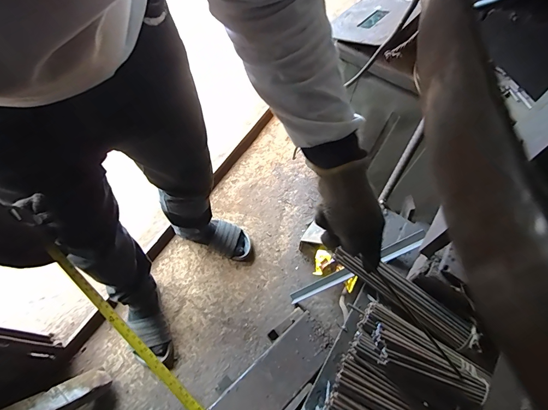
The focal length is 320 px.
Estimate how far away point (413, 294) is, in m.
0.56
